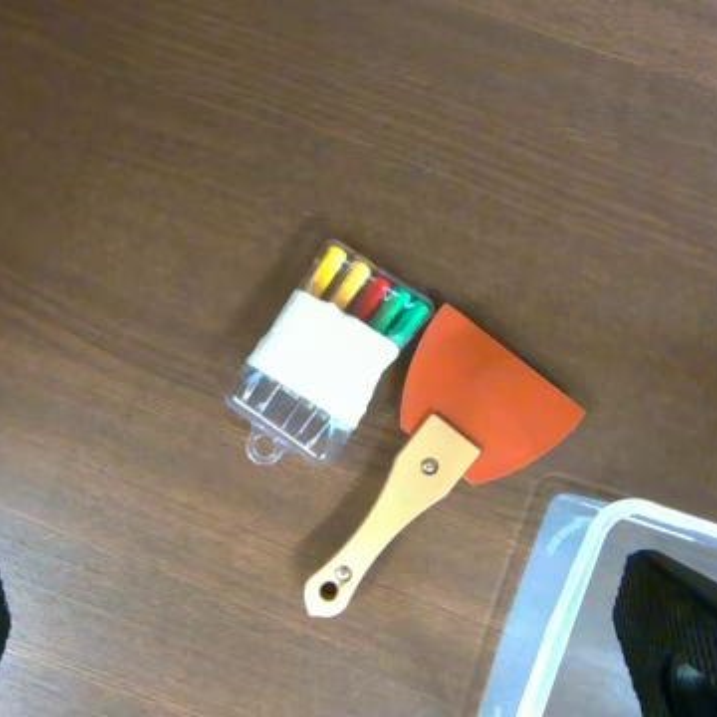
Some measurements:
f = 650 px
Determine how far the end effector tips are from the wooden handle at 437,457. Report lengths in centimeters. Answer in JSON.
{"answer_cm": 27.1}
